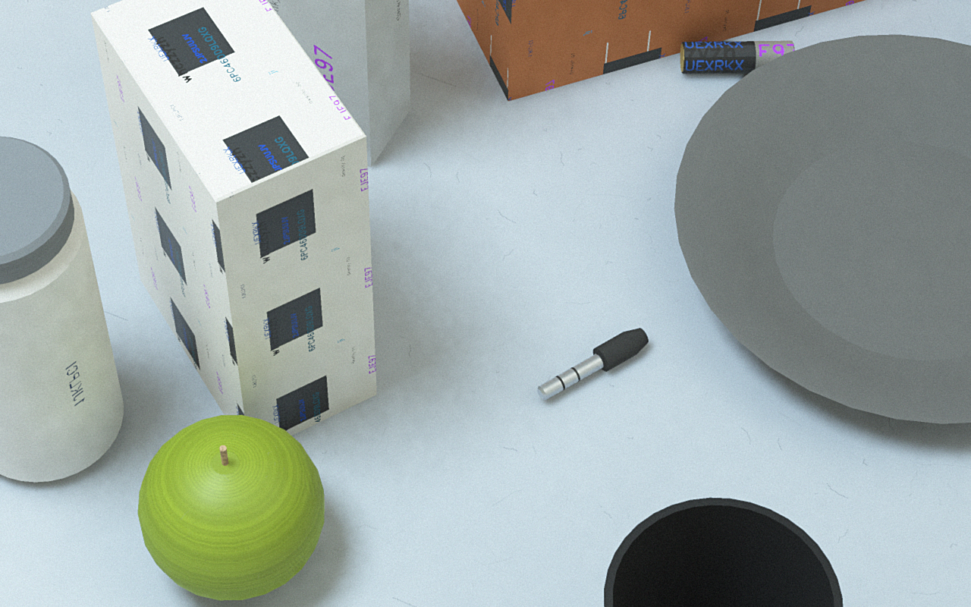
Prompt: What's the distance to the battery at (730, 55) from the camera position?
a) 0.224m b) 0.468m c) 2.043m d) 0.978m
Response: d

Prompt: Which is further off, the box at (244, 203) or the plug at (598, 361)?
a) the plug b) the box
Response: a

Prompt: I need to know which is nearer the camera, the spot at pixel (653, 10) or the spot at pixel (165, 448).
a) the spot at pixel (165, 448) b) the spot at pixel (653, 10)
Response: a

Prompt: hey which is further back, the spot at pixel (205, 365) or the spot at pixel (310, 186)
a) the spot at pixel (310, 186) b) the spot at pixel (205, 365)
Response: b

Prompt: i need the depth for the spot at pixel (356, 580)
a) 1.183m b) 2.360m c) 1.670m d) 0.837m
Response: d

